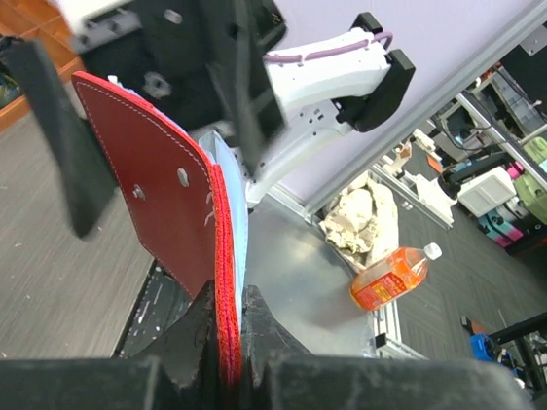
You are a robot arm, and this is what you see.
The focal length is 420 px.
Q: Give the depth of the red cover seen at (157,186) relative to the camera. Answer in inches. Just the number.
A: 7
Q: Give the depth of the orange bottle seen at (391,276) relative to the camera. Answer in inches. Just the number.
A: 34
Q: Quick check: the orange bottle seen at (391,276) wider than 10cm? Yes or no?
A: No.
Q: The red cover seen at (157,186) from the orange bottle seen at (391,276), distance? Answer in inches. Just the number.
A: 30
